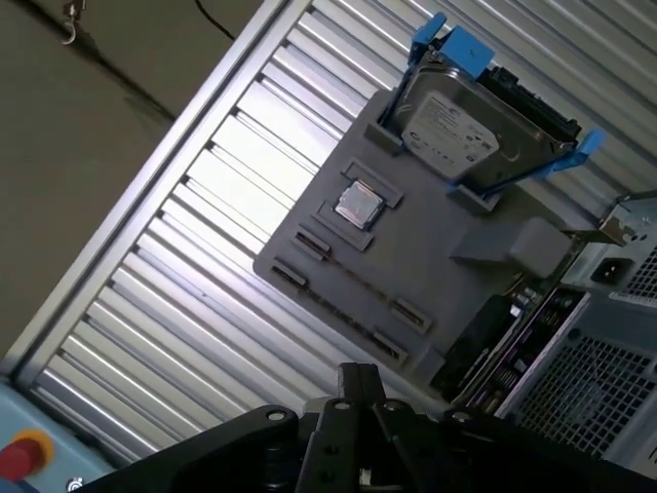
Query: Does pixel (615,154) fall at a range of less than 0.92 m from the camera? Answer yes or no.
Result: Yes
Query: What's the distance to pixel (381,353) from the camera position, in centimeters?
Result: It's 36.8 cm away.
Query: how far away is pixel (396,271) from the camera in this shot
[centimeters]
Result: Roughly 37.0 cm from the viewpoint.
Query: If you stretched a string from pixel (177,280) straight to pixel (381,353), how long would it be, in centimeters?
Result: Around 20.0 cm.
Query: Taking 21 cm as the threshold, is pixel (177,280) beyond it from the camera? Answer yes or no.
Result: Yes
